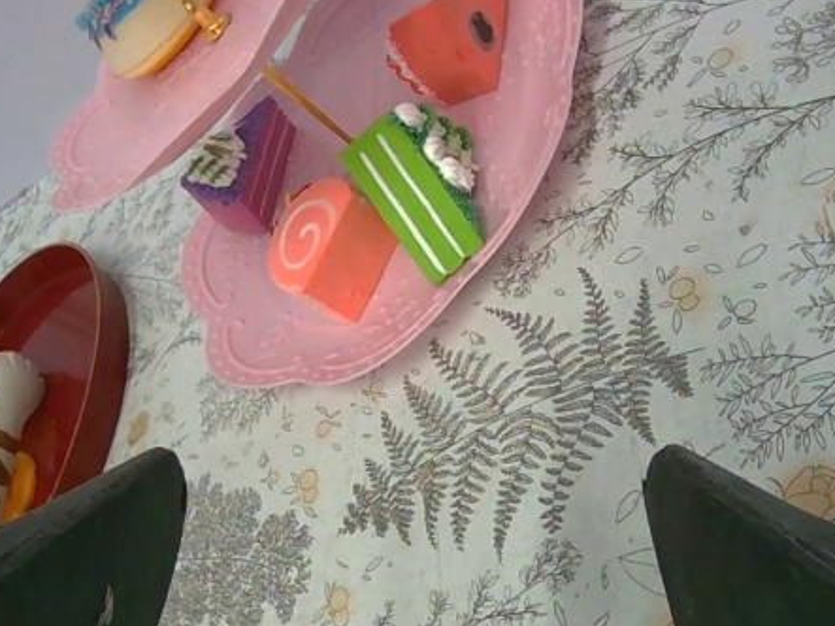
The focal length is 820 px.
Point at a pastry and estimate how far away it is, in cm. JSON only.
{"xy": [236, 168], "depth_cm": 43.8}
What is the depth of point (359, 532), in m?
0.333
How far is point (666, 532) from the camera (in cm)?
13.9
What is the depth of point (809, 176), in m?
0.260
